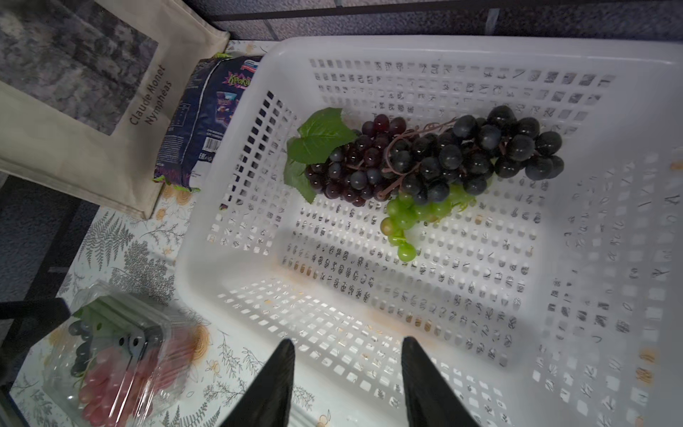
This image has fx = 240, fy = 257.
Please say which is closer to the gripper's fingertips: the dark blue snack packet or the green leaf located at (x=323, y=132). green leaf
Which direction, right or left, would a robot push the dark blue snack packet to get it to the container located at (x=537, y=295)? right
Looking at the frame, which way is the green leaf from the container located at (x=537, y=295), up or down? up
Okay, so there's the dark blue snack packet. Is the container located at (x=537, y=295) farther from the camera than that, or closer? closer
